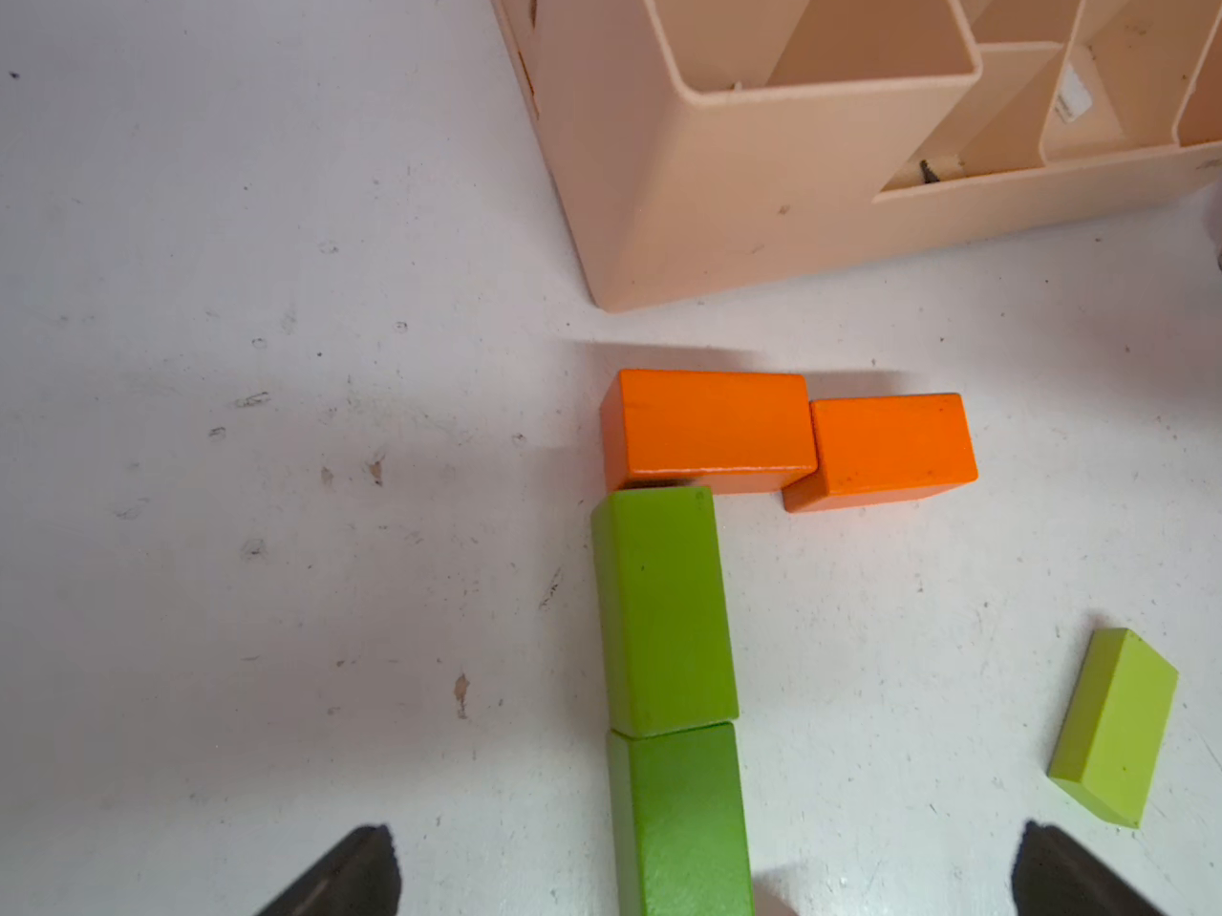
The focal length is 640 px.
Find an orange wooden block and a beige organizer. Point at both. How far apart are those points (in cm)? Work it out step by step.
Orange wooden block: pixel (896, 449), depth ≈ 20.0 cm
Beige organizer: pixel (686, 102), depth ≈ 12.4 cm
Offset across the image ≈ 8.6 cm
Depth offset = 20.0 − 12.4 = 7.6 cm
Total distance = √(offset across the image² + depth offset²) = √(8.6² + 7.6²) = 11.5 cm
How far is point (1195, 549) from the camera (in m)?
0.278
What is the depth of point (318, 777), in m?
0.158
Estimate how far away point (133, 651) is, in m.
0.151
